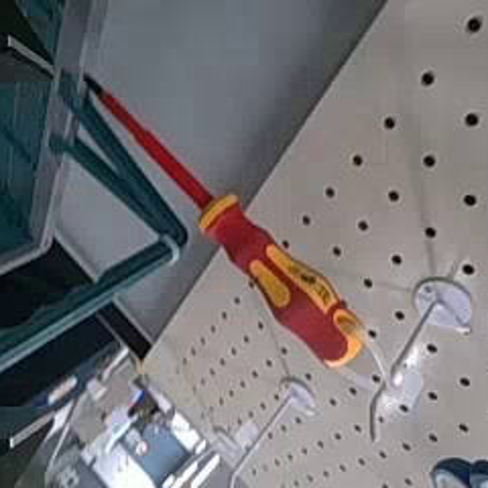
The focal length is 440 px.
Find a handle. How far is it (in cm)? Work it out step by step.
Position in the image: (306, 306)
Edges: (208, 206), (356, 354)
Size in pixels = √((356 − 208)² + (354 − 206)²) = 209 px
Real size ≈ 9.8 cm
Depth = focal length × real size ÷ size in pixels = 440 × 9.8 ÷ 209 = 20.6 cm
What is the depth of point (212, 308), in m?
0.403
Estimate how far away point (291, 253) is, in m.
0.314
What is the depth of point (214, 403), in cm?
48.7
